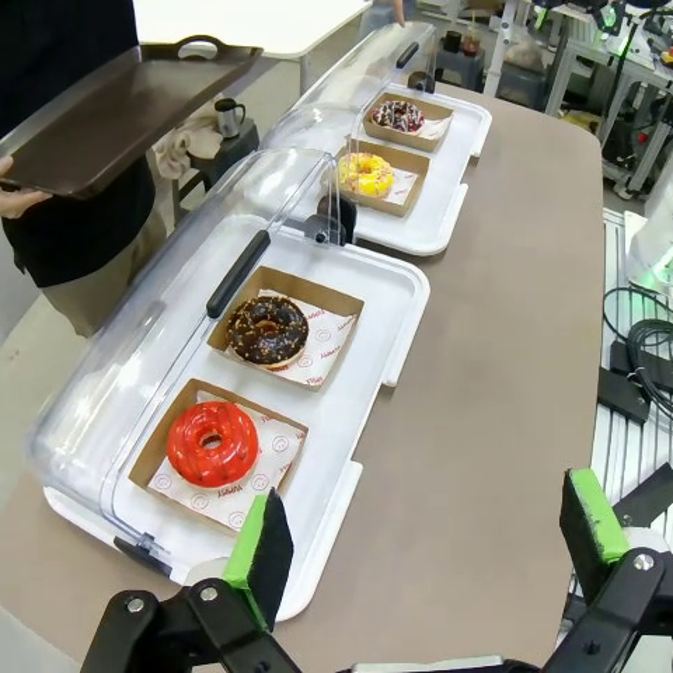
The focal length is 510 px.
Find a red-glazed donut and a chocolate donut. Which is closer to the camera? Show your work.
Red-glazed donut: at (209, 421), depth ≈ 48.8 cm
Chocolate donut: at (269, 328), depth ≈ 57.1 cm
Compare the depths: 48.8 < 57.1
Closer: red-glazed donut
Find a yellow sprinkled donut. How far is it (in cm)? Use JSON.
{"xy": [366, 174], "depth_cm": 74.7}
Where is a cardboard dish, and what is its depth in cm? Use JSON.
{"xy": [334, 316], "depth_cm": 61.2}
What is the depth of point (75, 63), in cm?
55.9
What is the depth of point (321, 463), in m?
0.51
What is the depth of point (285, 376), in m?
0.54
